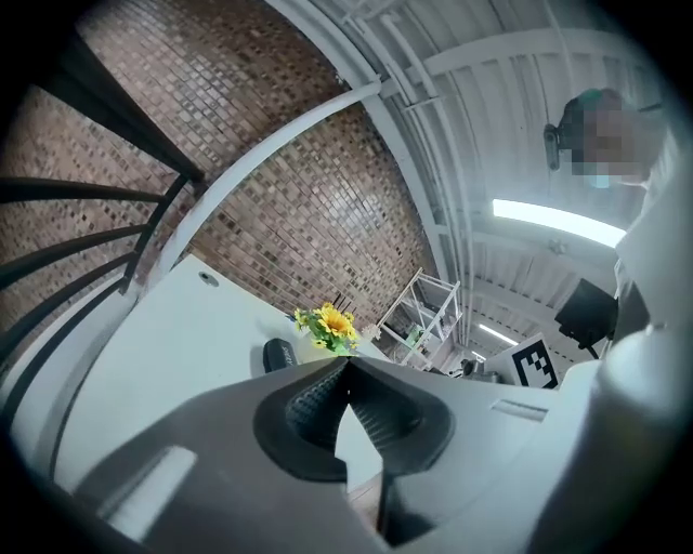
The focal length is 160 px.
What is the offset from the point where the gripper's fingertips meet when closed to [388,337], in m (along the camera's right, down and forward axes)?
(0.649, 0.920, 2.338)

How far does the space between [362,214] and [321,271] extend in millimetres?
638

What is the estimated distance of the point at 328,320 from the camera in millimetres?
436

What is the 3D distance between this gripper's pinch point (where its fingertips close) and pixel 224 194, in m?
1.072

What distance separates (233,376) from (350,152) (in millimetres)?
1563

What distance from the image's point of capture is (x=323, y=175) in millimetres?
1144

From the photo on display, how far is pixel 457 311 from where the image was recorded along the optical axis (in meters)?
2.032

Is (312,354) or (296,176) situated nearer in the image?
(312,354)

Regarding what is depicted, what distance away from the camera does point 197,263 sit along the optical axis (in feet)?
1.277

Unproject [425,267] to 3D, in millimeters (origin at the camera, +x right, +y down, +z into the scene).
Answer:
(1190, -119, 2338)

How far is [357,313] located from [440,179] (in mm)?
1755

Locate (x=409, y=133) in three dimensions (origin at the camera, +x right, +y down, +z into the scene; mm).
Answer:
(766, -1724, 1536)

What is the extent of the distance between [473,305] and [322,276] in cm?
417.8

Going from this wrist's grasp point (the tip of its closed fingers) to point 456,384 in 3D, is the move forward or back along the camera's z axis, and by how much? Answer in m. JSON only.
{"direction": "back", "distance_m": 0.048}

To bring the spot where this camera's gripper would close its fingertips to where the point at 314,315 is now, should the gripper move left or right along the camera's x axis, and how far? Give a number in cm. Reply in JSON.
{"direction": "left", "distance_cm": 9.3}

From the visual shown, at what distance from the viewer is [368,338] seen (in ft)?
5.687

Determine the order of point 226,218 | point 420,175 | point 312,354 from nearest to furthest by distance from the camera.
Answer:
point 312,354 < point 226,218 < point 420,175

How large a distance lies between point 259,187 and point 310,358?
1.089m

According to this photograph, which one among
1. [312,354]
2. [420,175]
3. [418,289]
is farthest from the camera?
[418,289]

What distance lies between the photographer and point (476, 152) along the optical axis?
1188 millimetres

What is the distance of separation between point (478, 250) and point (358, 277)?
2213 millimetres

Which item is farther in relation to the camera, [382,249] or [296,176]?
[382,249]

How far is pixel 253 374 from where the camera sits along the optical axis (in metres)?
0.243

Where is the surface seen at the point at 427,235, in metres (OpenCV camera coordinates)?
(1.116, -0.559, 2.096)

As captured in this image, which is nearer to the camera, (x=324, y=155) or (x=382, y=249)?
(x=324, y=155)

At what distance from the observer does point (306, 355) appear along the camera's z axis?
1.328 feet

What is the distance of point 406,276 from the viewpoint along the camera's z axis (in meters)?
2.131
